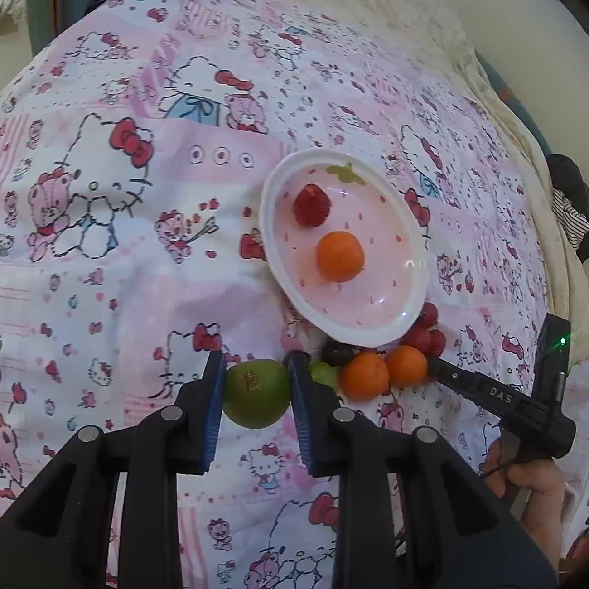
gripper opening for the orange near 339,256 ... 4.2 cm
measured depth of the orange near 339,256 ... 21.9 cm
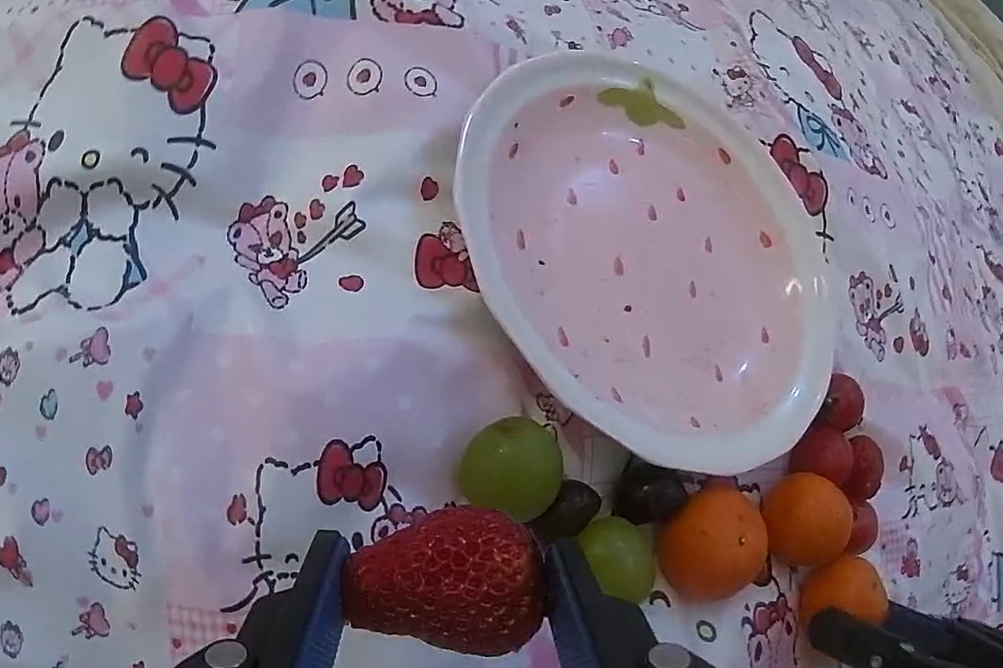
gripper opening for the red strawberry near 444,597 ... 4.0 cm
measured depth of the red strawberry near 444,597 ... 10.7 cm
